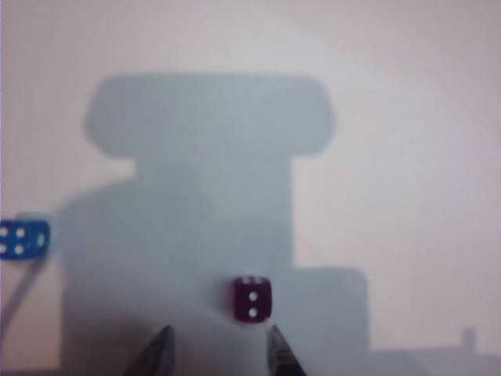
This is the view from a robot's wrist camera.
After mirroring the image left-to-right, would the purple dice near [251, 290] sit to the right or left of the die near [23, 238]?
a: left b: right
a
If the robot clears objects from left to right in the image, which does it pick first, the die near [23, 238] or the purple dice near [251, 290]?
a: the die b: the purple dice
a
